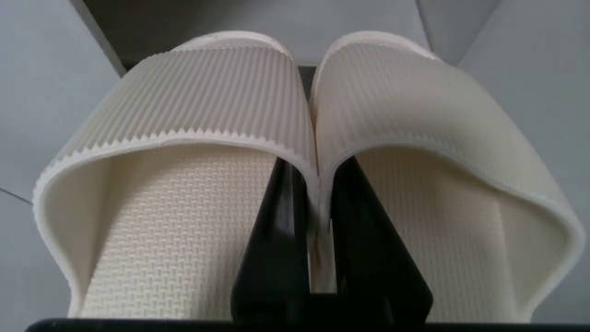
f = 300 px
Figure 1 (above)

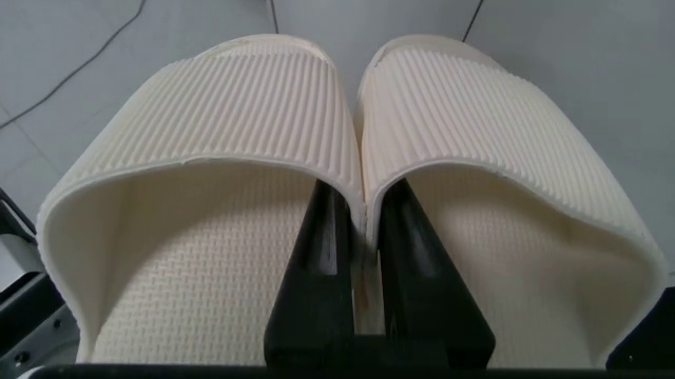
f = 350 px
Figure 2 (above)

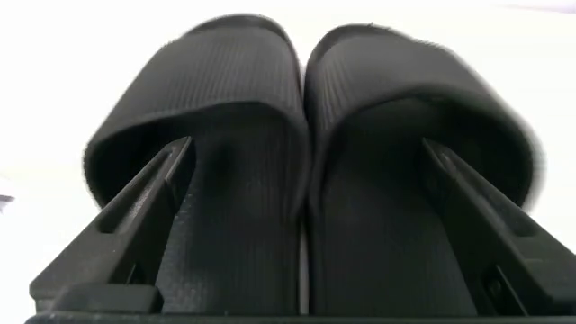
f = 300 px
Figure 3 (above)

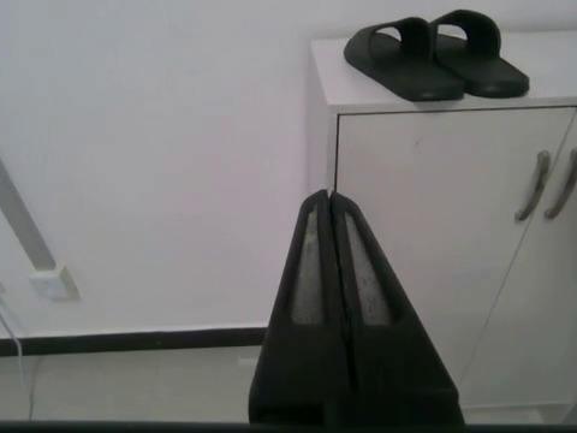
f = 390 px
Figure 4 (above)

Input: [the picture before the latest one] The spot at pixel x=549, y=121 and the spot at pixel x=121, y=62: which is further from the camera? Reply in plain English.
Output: The spot at pixel x=121, y=62 is farther.
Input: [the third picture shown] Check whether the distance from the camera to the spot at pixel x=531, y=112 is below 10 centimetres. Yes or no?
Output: no
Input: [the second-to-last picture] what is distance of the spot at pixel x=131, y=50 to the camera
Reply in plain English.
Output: Close to 24.5 centimetres.
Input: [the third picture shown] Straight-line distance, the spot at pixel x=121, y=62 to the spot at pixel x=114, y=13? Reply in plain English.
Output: Somewhere around 3.7 centimetres.
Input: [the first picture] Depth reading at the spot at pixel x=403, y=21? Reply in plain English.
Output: The depth is 31.6 centimetres.
